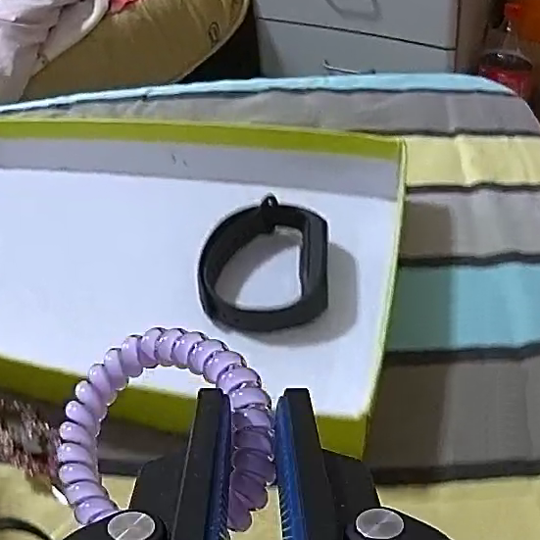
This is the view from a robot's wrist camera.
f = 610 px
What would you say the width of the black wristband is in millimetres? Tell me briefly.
Maybe 52 mm.
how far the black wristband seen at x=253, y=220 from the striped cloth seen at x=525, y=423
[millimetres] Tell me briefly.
Looks like 142 mm.
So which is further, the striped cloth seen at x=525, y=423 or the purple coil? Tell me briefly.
The striped cloth, it's more distant.
